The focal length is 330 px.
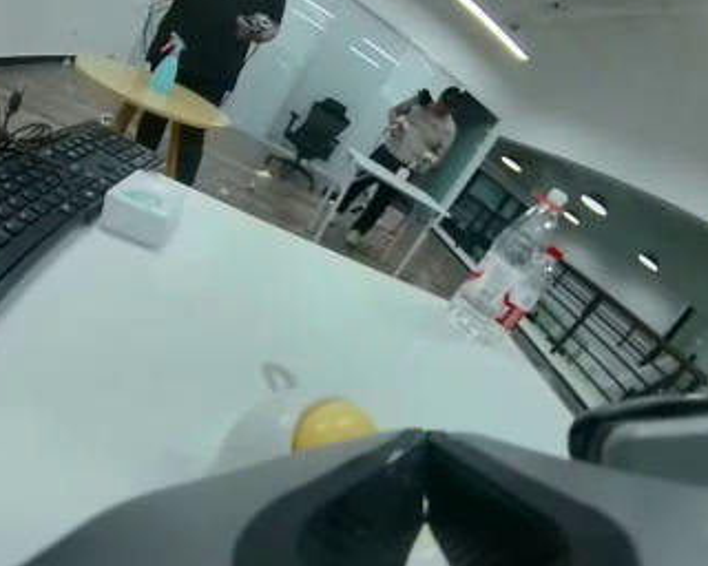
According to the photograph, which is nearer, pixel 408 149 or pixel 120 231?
pixel 120 231

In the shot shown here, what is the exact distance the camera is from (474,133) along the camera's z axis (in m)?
4.942

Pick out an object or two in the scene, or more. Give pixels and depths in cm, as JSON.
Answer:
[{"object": "soap dish", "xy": [255, 432], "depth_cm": 16.8}]

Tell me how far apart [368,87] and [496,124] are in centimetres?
229.8

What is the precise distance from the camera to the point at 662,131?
2409mm

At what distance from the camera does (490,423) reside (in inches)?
15.15

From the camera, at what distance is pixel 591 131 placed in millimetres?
3257

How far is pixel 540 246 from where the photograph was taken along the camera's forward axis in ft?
1.737

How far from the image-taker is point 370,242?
3.339 meters

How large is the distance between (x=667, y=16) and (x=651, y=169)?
159.9cm

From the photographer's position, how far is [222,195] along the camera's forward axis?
2379 mm

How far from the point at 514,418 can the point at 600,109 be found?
183.13 inches

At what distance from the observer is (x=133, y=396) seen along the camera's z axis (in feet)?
0.664

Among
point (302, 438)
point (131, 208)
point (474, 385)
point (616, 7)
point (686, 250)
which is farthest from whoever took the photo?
point (686, 250)

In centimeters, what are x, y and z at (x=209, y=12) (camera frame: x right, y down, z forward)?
(-71.5, -121.9, 123.1)

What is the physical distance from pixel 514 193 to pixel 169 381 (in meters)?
5.781

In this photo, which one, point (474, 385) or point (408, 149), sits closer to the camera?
point (474, 385)

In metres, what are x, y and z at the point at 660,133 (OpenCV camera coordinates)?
(3.223, -1.604, 2.430)
